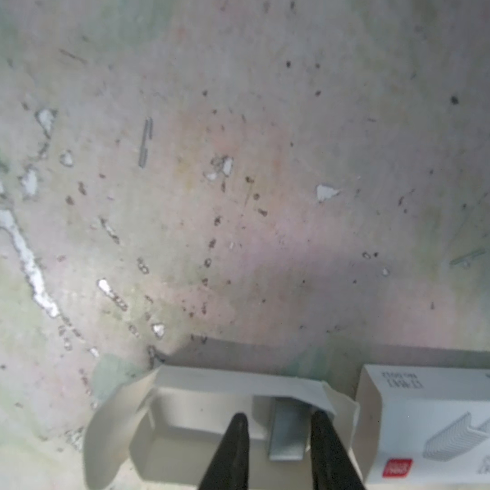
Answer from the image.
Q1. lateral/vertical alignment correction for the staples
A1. 0.004 meters right / 0.001 meters down

